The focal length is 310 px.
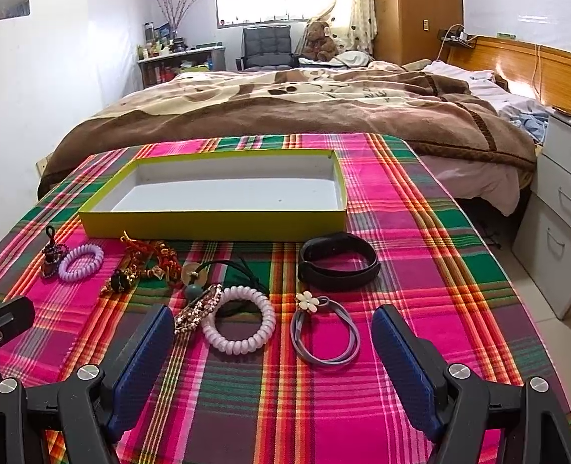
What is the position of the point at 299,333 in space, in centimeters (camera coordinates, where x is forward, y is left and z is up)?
(19.4, -0.9, -6.6)

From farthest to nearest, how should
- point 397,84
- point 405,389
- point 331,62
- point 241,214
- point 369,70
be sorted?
point 331,62
point 369,70
point 397,84
point 241,214
point 405,389

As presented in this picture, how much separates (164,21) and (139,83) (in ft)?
2.554

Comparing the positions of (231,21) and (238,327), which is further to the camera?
(231,21)

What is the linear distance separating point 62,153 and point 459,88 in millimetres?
1656

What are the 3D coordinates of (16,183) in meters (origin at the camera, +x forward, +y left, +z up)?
(1.149, 1.407, 0.252)

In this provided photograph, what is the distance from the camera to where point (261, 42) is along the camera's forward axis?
2488 millimetres

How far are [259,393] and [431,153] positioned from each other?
844 mm

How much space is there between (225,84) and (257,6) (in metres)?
1.806

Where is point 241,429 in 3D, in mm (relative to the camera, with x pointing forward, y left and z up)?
(142, 22, -108)

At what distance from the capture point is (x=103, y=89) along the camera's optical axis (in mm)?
1852

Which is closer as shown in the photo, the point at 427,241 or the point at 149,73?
the point at 427,241

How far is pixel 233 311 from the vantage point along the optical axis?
214 millimetres

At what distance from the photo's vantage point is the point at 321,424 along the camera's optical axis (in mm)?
144

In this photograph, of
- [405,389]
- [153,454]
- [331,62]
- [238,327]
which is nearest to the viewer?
[405,389]

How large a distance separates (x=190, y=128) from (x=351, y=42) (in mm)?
2417

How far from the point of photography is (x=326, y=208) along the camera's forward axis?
0.322 meters

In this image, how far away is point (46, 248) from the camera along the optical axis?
24.9cm

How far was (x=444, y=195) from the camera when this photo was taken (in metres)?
0.341

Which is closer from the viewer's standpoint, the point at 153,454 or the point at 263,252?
the point at 153,454

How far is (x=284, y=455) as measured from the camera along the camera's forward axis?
0.130 meters

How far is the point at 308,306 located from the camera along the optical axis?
202 millimetres

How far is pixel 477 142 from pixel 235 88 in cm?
92.0
